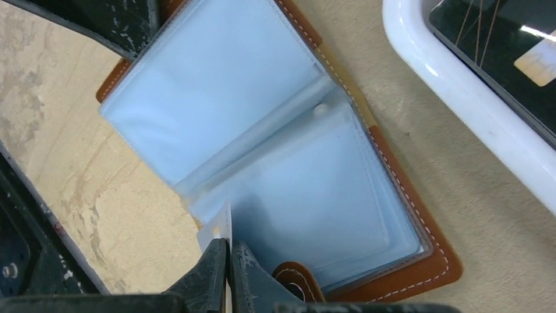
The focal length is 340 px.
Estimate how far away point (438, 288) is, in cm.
12.3
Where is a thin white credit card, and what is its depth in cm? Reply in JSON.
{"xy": [222, 225], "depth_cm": 15.3}
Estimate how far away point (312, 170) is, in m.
0.133
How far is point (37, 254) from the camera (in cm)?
27.6
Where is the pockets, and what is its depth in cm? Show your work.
Position in the image: (273, 154)
Edge pixels: (162, 29), (379, 271)
Apparent size = sqrt((379 - 162)^2 + (271 - 29)^2) = 325 px
Physical size ≈ 12.7 cm
Distance = focal length * physical size / apparent size = 340 * 12.7 / 325 = 13.3 cm
